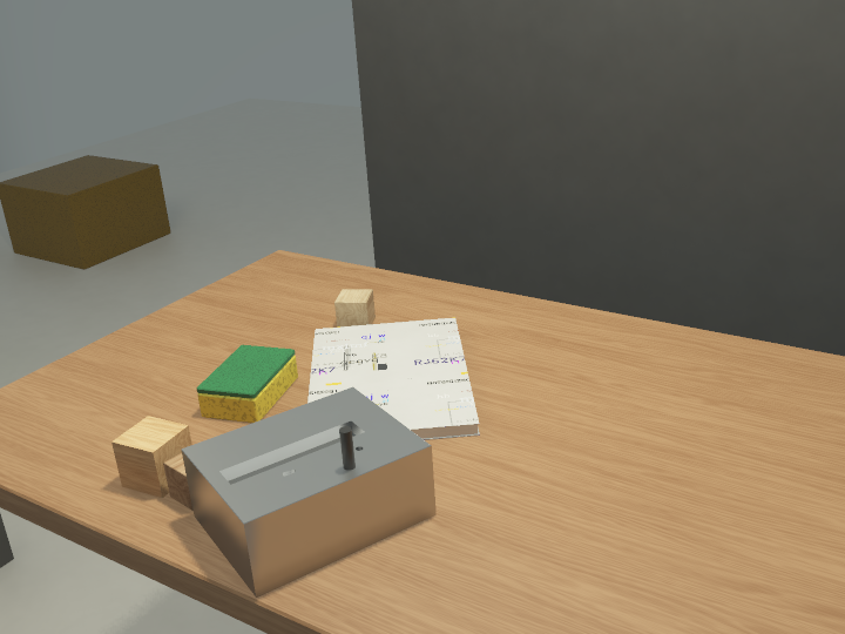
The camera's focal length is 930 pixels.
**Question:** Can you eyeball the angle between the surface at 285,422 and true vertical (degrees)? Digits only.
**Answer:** 90

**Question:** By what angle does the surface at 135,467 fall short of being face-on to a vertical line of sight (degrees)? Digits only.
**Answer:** 90

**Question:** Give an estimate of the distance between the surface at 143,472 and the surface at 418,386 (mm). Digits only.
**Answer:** 283

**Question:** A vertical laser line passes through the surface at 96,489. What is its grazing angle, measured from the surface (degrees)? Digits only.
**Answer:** 90

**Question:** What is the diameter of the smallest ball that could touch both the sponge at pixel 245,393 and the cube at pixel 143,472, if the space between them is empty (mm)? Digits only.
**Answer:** 78

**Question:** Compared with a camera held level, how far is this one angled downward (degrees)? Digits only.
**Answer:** 25

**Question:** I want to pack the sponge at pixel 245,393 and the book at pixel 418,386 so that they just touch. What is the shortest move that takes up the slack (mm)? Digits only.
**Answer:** 15

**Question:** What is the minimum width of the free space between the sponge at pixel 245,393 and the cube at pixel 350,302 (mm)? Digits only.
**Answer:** 117

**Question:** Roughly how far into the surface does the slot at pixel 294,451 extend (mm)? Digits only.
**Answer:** 12

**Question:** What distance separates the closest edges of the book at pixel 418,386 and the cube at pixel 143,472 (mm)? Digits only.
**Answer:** 101

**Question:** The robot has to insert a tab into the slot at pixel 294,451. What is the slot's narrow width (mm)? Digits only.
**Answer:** 23

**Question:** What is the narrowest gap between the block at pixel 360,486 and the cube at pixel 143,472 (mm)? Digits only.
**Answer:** 46

